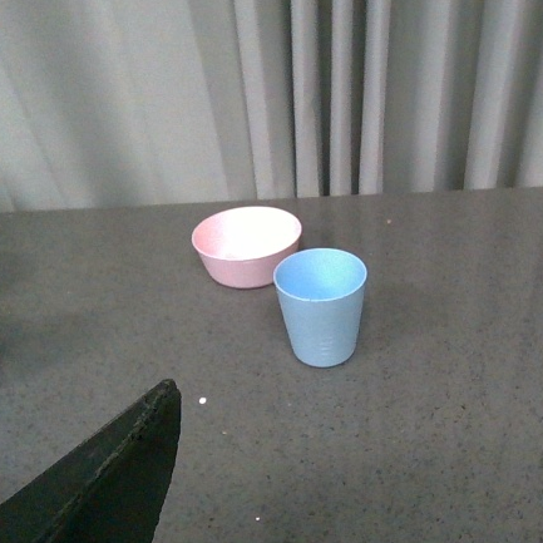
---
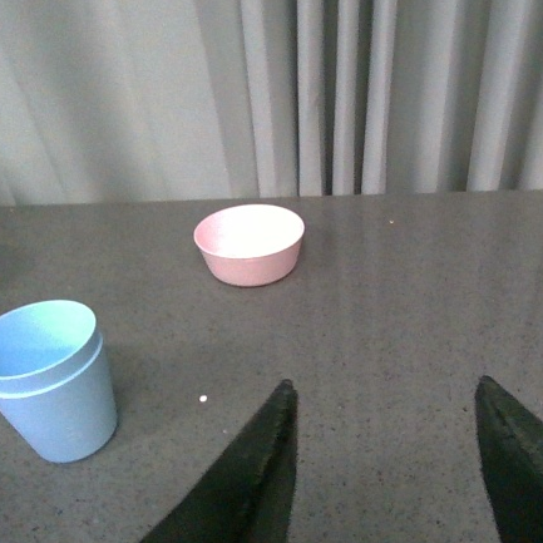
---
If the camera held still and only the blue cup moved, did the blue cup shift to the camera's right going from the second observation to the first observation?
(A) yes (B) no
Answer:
A
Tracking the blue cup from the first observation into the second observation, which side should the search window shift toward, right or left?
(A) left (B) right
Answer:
A
